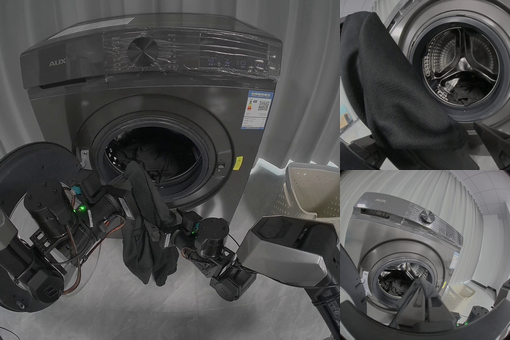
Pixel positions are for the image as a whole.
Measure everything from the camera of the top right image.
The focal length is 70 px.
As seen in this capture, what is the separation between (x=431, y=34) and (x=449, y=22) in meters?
0.074

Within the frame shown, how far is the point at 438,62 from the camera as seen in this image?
52.7 cm

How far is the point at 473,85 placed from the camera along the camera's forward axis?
0.335m

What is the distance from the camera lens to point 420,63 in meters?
0.299

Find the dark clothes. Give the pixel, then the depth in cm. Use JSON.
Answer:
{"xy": [466, 92], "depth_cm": 32.9}

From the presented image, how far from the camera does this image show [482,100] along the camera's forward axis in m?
0.203

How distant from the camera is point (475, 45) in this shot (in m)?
0.332

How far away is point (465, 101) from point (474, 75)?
213 millimetres

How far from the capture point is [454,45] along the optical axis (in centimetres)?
41.7

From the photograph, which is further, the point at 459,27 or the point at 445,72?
the point at 445,72

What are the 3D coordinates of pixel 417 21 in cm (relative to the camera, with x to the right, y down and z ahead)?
(-3.2, -20.7, 19.0)

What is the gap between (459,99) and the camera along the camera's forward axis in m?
0.322

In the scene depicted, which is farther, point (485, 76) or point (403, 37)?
point (485, 76)

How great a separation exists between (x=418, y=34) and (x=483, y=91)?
0.384 m

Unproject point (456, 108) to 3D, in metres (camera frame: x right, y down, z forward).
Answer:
(0.130, 0.101, 0.275)

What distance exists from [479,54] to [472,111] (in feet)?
1.145

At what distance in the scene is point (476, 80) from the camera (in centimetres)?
34.4

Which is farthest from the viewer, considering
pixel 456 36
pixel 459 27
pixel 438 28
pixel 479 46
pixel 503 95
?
pixel 456 36
